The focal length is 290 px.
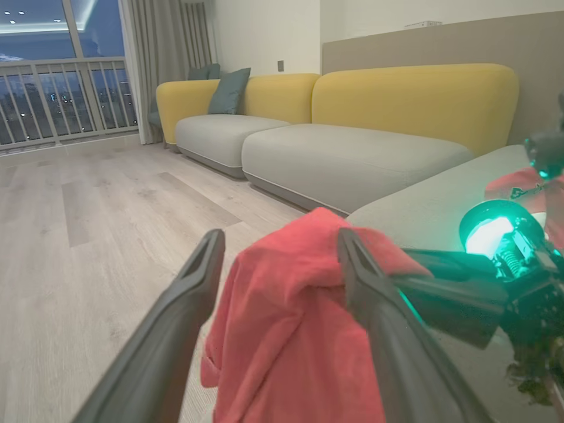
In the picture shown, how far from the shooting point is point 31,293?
3.428ft

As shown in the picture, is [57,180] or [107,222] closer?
[107,222]

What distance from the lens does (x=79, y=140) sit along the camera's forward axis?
3399 millimetres

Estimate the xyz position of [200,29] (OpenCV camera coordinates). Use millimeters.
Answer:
(-1039, -2319, 3553)

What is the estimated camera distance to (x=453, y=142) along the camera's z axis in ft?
4.05

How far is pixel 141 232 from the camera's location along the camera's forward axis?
1.44 meters

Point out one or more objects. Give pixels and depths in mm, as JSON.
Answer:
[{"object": "yellow-backed sofa", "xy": [361, 117], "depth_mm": 1754}, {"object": "seat", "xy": [431, 200], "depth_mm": 659}, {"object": "clothing", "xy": [291, 317], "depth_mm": 125}]

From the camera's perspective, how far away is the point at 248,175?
1893 mm

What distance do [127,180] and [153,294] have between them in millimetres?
1580

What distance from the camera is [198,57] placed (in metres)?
3.66

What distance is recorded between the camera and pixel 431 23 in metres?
1.83

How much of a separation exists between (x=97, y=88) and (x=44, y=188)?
1814 mm

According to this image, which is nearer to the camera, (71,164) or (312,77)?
(312,77)

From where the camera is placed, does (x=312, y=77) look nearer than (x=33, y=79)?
Yes

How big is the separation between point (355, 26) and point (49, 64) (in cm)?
324.3

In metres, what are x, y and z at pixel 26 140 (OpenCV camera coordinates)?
(-2.821, -0.780, 3.095)

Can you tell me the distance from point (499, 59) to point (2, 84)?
427.6cm

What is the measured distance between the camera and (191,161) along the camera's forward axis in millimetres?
2624
